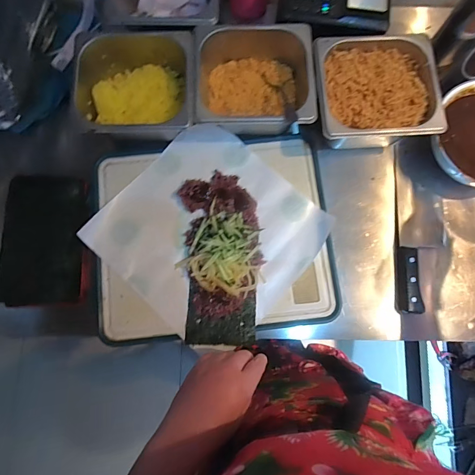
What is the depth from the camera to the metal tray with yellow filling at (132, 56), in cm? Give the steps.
Edges: (73, 87), (193, 87)
Physical span across the view ≈ 18.5 cm
Apparent span = 193 − 73 = 120 px
Focal length ≈ 340 px
Distance from the camera = focal length × physical span ÷ apparent span = 340 × 18.5 ÷ 120 = 52.4 cm
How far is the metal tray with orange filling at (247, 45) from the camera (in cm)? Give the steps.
Edges: (194, 78), (315, 78)
Physical span across the view ≈ 18.7 cm
Apparent span = 315 − 194 = 121 px
Distance from the camera = focal length × physical span ÷ apparent span = 340 × 18.7 ÷ 121 = 52.5 cm
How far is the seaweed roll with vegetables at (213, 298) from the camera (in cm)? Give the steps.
Edges: (216, 170), (225, 345)
Physical span across the view ≈ 26.2 cm
Apparent span = √((225 − 216)² + (345 − 170)²) = 175 px
Distance from the camera = focal length × physical span ÷ apparent span = 340 × 26.2 ÷ 175 = 50.9 cm
